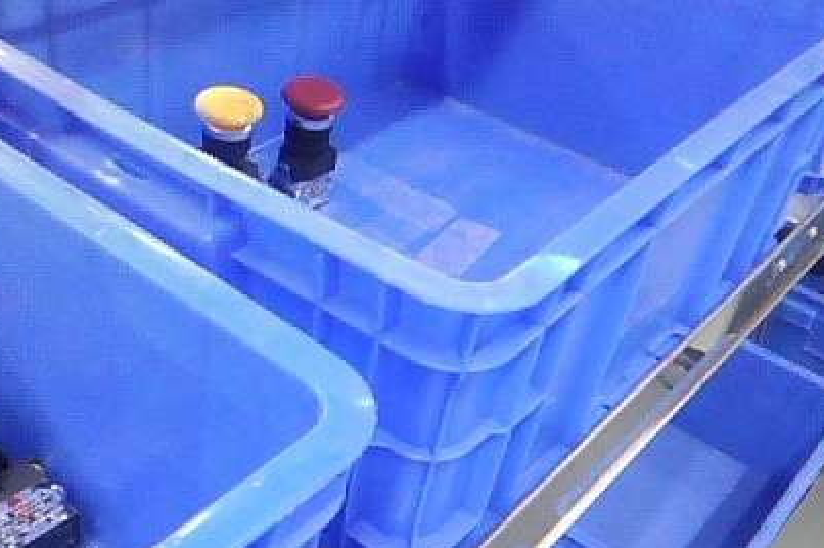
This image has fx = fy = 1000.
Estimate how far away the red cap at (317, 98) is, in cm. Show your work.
Real span ~ 3.6 cm
Endpoints: (285, 98), (344, 98)
Apparent span = 344 - 285 = 59 px
Distance = focal length * real span / apparent span = 1000 * 3.6 / 59 = 61.0 cm
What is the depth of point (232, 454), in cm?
32.7
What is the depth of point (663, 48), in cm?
64.5
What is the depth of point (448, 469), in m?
0.384
